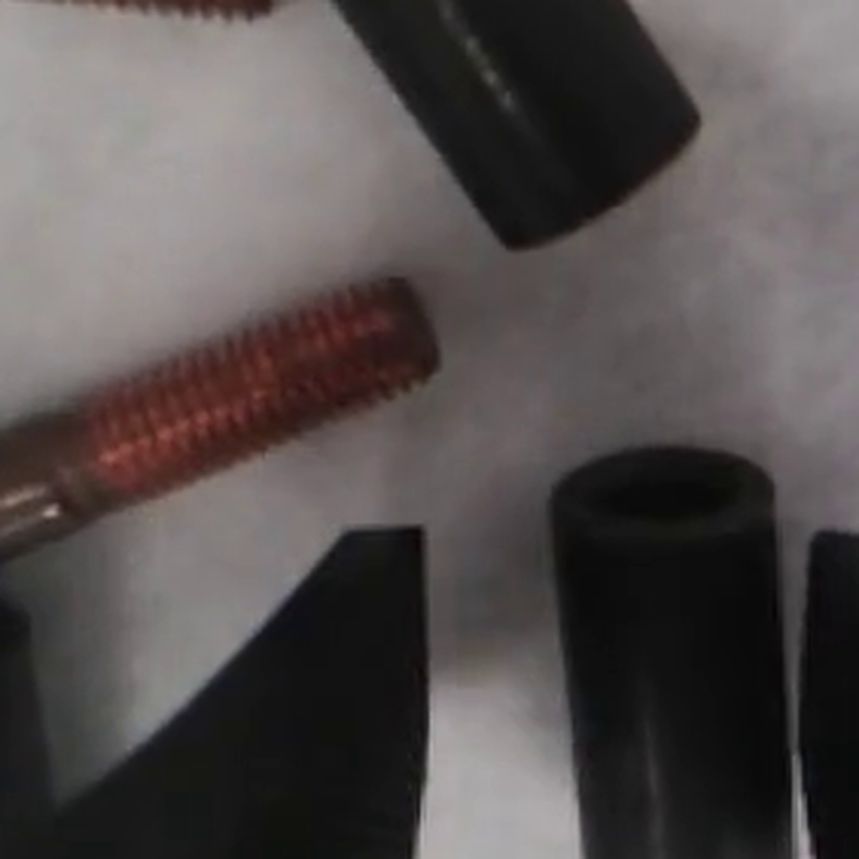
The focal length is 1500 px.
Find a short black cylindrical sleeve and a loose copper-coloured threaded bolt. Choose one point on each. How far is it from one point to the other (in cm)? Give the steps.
Short black cylindrical sleeve: at (674, 686), depth: about 10.9 cm
Loose copper-coloured threaded bolt: at (86, 470), depth: about 11.2 cm
Difference across the image: about 4.6 cm
Depth difference = 11.2 - 10.9 = 0.3 cm
Straight-line distance = sqrt(difference across the image^2 + depth difference^2) = sqrt(4.6^2 + 0.3^2) = 4.6 cm
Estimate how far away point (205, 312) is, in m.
0.119
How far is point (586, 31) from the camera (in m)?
0.100
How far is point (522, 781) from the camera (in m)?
0.128
